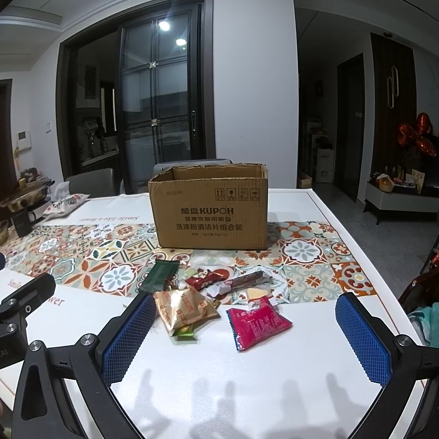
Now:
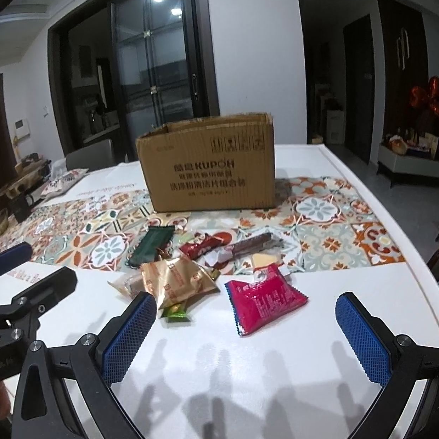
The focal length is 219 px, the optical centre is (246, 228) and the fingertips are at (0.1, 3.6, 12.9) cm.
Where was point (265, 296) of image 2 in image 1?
[258, 320]
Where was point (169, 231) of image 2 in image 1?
[174, 265]
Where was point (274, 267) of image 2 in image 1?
[265, 299]
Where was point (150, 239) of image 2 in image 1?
[158, 271]
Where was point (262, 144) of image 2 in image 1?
[258, 196]
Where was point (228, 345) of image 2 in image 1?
[228, 358]
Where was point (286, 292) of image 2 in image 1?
[275, 318]
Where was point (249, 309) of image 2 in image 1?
[246, 330]
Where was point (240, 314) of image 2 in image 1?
[238, 333]
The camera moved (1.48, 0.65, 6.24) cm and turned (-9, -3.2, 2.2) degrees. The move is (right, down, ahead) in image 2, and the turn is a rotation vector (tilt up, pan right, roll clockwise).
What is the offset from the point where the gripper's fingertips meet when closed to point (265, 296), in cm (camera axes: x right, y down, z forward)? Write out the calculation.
Same point in image 1: (258, 320)
Lens distortion: too large to triangulate
Estimated depth ≈ 20.2 cm
Right of the camera ≈ 1.8 cm
Down from the camera ≈ 6.6 cm
Offset = (right, down, depth) - fingertips = (1.8, 6.6, 20.2) - (0.1, 3.6, 12.9) = (1.7, 3.0, 7.3) cm
Between the fingers? no
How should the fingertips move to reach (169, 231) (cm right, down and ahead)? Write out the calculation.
Same point in image 1: (174, 265)
Lens distortion: small
Without the rotation = (174, 265) rotated by (9, 3.2, -2.2) degrees = (189, 232)
Parallax in x = 189 - 169 = 20 px
Pixels from centre = 189 - 246 = -57 px
Depth = (focal length * move right - pixels from centre * move ahead) / parallax = (219 * 1.48 - (-57) * 6.24) / 20 = (324.12 - (-355.68)) / 20 = 679.8 / 20 = 34.0 cm
Right of the camera ≈ -12.5 cm
Down from the camera ≈ 0.5 cm
Offset = (right, down, depth) - fingertips = (-12.5, 0.5, 34.0) - (0.1, 3.6, 12.9) = (-12.6, -3.1, 21.1) cm
Between the fingers? no
